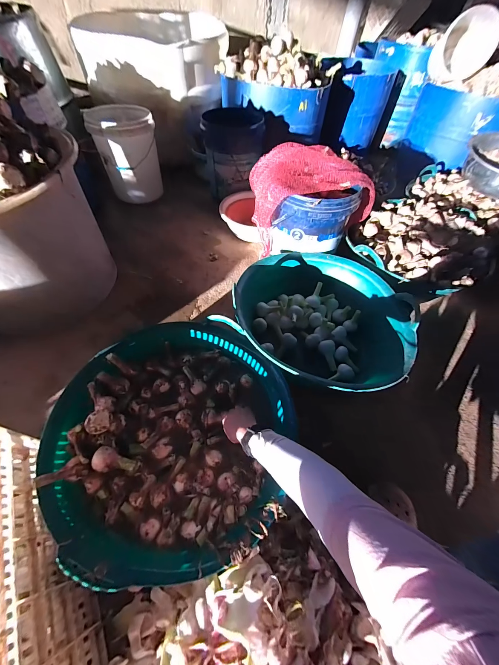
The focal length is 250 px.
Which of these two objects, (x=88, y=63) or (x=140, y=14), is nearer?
(x=88, y=63)

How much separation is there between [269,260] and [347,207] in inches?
11.80

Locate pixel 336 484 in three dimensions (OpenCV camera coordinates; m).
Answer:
(0.113, 0.198, 0.332)

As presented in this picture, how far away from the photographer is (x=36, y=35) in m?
1.235

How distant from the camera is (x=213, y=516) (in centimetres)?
52.4

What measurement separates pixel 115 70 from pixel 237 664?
2095mm

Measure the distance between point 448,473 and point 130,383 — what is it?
87.9cm

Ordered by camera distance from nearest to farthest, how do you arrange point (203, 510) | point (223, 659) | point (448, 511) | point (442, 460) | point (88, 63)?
1. point (223, 659)
2. point (203, 510)
3. point (448, 511)
4. point (442, 460)
5. point (88, 63)

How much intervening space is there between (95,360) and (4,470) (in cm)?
25.9

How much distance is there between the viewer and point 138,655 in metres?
0.458

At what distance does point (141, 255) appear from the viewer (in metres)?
1.175

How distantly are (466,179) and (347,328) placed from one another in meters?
0.902

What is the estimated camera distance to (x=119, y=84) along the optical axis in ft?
4.238

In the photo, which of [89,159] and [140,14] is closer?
[89,159]

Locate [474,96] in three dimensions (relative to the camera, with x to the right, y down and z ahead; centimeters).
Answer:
(114.2, -120.0, 128.5)

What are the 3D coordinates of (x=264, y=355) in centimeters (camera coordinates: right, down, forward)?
(3.8, 5.8, 66.1)

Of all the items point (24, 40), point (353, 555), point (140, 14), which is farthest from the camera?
point (140, 14)

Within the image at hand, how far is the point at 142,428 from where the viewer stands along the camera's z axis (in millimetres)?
612

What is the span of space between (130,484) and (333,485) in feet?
1.450

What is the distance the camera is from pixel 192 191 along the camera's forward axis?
1491 mm

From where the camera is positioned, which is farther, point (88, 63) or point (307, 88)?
point (88, 63)

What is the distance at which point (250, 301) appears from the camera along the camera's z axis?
86.8cm

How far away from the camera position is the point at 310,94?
122.0 centimetres
